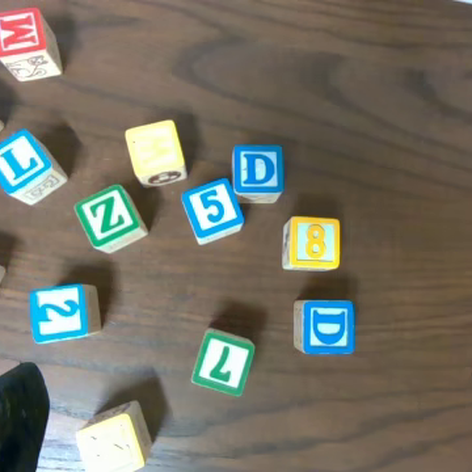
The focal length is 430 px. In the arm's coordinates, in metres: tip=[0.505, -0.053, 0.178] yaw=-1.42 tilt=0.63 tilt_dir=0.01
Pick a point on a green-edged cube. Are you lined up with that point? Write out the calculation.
Green-edged cube: at (227, 352)
Where the gripper would land if lowered straight down: (225, 346)
Gap right in the image ≈ 0.001 m
Gap up in the image ≈ -0.003 m
Image right, in the arm's axes = (cos(yaw), sin(yaw)) = (cos(-1.42), sin(-1.42)) = (0.150, -0.989)
Image up, in the arm's axes = (-sin(yaw), cos(yaw)) = (0.989, 0.150)
Move = gap right × image right + gap up × image up = 0.001 × (0.150, -0.989) + (-0.003) × (0.989, 0.150) = (-0.003, -0.001) m
New position = tip + move = (0.505, -0.053) + (-0.003, -0.001) = (0.502, -0.054) m
Distance to move = √((-0.003)² + (-0.001)²) = 0.003 m
Lined up (within 0.02 m)? 0.003 < 0.02, so yes
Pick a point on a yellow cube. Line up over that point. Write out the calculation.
Yellow cube: at (152, 139)
Where the gripper would land if lowered straight down: (225, 346)
Gap right in the image ≈ -0.047 m
Gap up in the image ≈ 0.122 m
Image right, in the arm's axes = (cos(yaw), sin(yaw)) = (cos(-1.42), sin(-1.42)) = (0.150, -0.989)
Image up, in the arm's axes = (-sin(yaw), cos(yaw)) = (0.989, 0.150)
Move = gap right × image right + gap up × image up = -0.047 × (0.150, -0.989) + 0.122 × (0.989, 0.150) = (0.114, 0.065) m
New position = tip + move = (0.505, -0.053) + (0.114, 0.065) = (0.619, 0.012) m
Distance to move = √(0.114² + 0.065²) = 0.131 m
Already lined up (within 0.02 m)? 0.131 ≥ 0.02, so no
